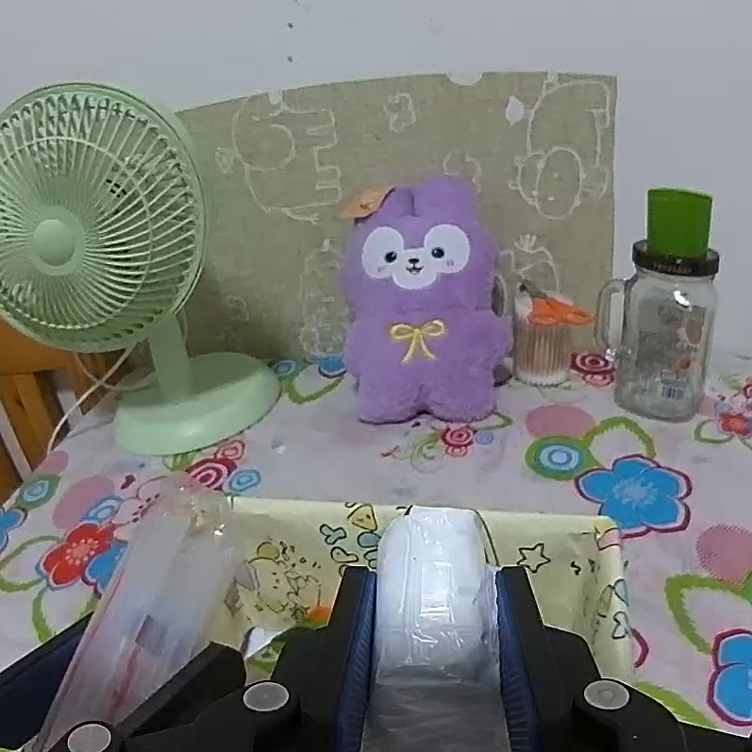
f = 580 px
For a product photo, which of the purple plush or the green lid would fit in the smaller light tent? the green lid
On which side should I place a label so it sits over the green lid, right or left? right
Suppose you set the green lid and the purple plush one over the other. Which one could be fully concealed beneath the other, the green lid or the purple plush? the green lid
Which way should the green lid slide to get closer to the centre of the photo, left or right? left
